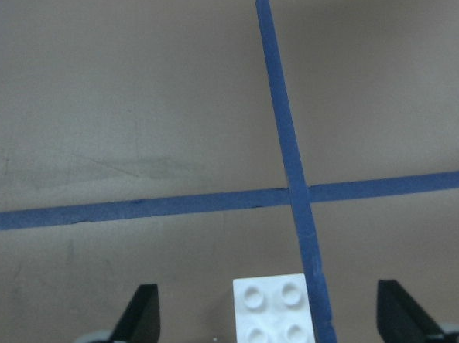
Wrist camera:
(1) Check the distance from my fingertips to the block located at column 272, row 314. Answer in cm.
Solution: 1.0 centimeters, roughly.
